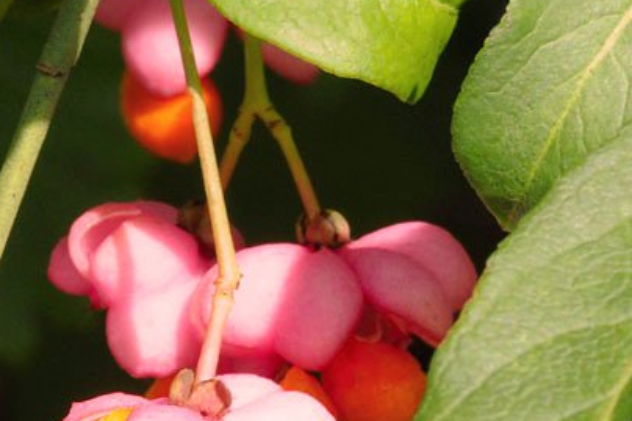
[request] Give me the range from the camera to the green stem @ (277, 129).
1: 4.1 centimeters 2: 2.2 centimeters 3: 7.8 centimeters 4: 14.6 centimeters
[reply] 4: 14.6 centimeters
[request] Please work out how wide the green stem @ (277, 129) is.
[reply] 0.1 centimeters
